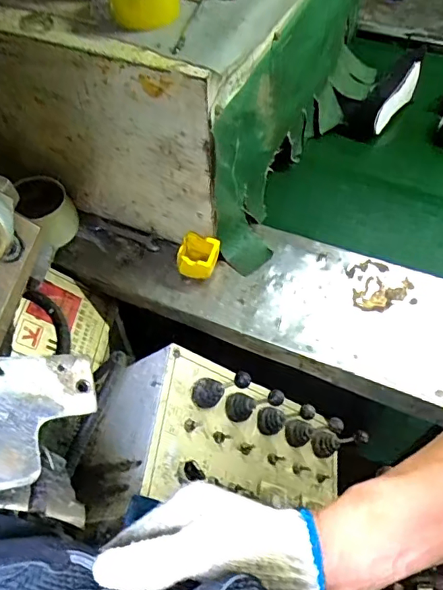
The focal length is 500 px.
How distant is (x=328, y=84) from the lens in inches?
42.65

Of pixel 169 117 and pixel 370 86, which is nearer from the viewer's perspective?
pixel 169 117

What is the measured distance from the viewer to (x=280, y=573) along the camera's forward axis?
28.2cm

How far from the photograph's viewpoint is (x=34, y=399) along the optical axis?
34.0cm

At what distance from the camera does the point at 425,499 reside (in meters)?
0.300

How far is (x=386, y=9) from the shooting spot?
4.365 feet

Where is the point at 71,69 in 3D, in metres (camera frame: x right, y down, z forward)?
(-0.207, -0.313, 0.691)

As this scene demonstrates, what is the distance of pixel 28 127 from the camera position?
2.712 feet

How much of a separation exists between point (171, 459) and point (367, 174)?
0.760 metres

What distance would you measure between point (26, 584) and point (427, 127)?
1.172 m

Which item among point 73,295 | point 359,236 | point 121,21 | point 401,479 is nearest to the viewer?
point 401,479

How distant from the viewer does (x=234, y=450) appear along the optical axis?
67.5 cm

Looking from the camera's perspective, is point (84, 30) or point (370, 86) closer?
point (84, 30)

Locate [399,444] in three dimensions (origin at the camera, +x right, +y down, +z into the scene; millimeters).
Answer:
(352, 297, 986)

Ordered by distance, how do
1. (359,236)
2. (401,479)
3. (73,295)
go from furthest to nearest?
(359,236) → (73,295) → (401,479)

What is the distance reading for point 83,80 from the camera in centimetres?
69.9

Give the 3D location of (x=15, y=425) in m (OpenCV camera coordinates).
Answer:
(-0.136, 0.087, 0.328)

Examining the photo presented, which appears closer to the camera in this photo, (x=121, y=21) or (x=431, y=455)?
(x=431, y=455)

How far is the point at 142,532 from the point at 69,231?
68.5 cm

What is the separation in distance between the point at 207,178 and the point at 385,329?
377 millimetres

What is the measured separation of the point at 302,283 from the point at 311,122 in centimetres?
42.3

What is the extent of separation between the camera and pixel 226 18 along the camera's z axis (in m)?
0.680

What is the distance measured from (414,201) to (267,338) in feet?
1.603
